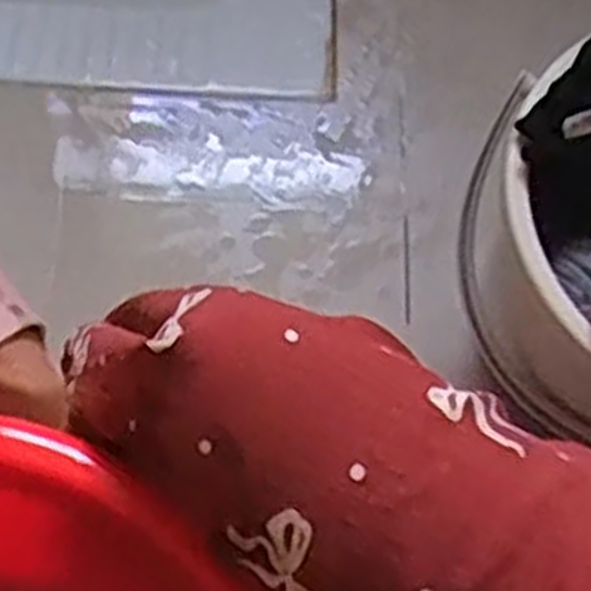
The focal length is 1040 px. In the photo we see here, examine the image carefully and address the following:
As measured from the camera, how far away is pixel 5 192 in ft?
2.845

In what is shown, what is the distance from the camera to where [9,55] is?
3.057 feet

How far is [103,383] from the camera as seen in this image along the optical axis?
1.412 ft

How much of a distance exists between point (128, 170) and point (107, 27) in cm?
14.9

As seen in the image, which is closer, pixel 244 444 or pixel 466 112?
pixel 244 444

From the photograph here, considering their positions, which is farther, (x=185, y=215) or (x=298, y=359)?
(x=185, y=215)

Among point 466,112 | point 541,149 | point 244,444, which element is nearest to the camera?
point 244,444

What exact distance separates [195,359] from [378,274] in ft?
1.689

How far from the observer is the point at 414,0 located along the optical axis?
3.212 feet

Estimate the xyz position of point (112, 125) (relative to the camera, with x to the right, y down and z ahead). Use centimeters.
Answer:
(-16.1, -14.9, 90.3)

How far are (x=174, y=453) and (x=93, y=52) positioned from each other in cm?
63.7

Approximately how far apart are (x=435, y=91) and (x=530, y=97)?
24.0cm

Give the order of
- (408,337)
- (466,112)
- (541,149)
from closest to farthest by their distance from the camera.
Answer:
1. (541,149)
2. (408,337)
3. (466,112)

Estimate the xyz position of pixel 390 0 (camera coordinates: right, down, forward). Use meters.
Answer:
(0.086, -0.271, 0.975)

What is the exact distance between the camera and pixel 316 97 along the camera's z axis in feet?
3.083

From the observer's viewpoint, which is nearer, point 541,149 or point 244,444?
point 244,444

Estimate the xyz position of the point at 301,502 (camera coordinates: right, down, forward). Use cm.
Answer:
(0.2, 7.3, 37.0)

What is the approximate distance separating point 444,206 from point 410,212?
0.029 metres

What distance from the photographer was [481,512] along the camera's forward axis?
0.371 m

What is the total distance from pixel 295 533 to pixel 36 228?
564 mm

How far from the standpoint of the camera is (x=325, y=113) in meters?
0.924

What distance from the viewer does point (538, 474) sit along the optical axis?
39.1 cm

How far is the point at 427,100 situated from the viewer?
93.8 centimetres
